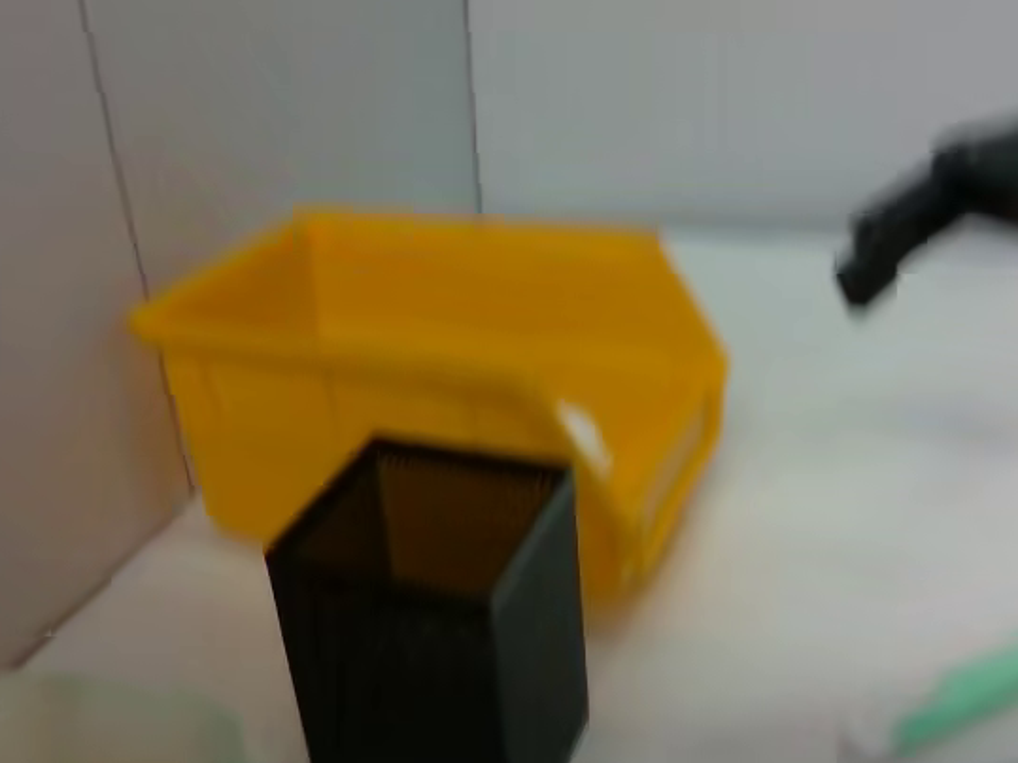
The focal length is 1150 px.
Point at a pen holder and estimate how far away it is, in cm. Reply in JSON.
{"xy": [435, 646], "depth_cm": 31.9}
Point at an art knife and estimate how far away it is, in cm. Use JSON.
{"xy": [943, 705], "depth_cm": 38.1}
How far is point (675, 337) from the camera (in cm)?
50.9
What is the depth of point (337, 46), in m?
0.66
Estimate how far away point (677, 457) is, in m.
0.47
